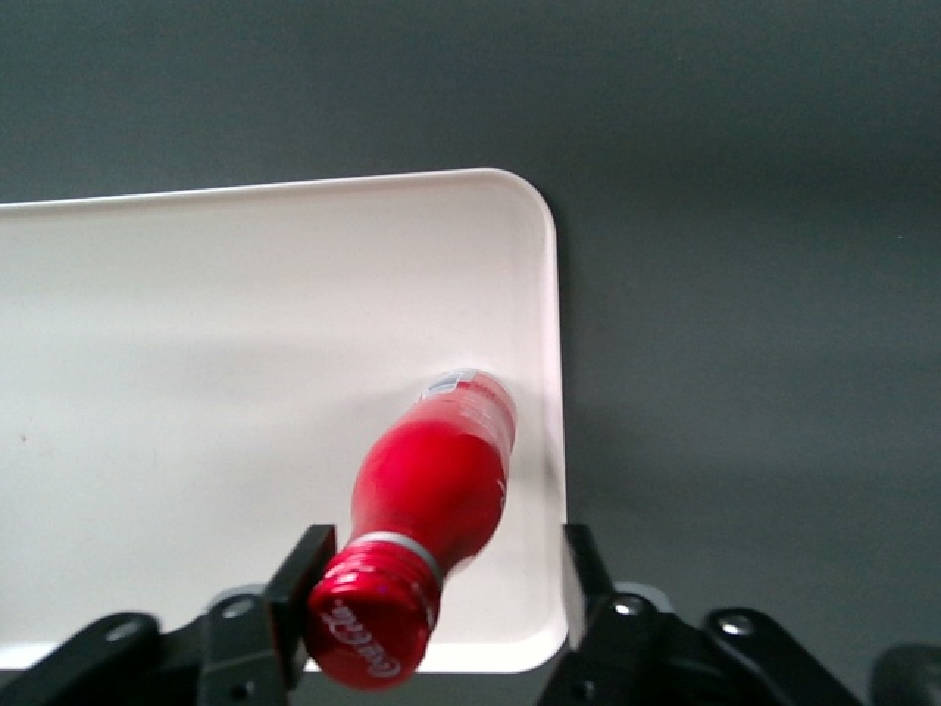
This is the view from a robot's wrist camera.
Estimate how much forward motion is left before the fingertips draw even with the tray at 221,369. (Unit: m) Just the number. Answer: 0.156
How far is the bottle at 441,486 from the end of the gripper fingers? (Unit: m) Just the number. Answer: 0.021
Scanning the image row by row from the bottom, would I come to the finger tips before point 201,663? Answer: no
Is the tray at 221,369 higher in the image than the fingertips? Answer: yes
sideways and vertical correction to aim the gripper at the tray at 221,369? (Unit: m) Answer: 0.131 to the left, 0.025 up
